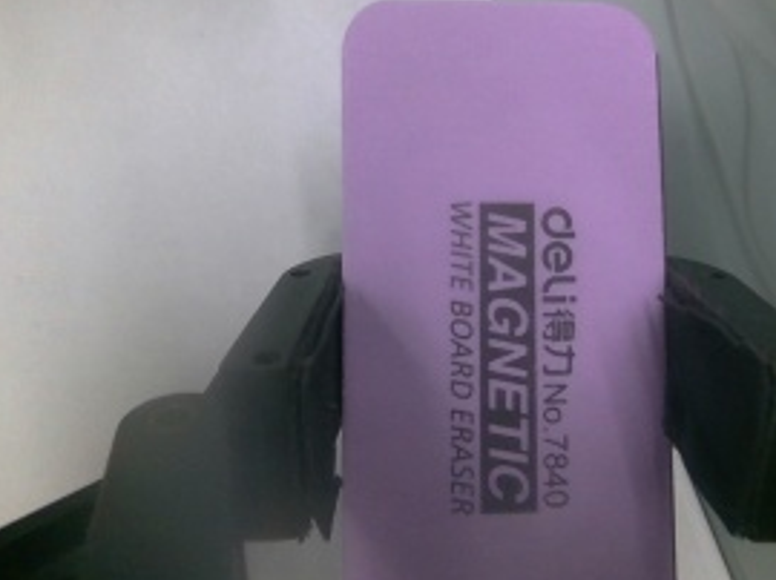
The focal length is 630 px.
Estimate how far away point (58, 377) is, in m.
0.142
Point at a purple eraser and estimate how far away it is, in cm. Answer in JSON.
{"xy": [510, 512], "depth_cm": 8.1}
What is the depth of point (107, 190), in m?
0.157
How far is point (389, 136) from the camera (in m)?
0.083
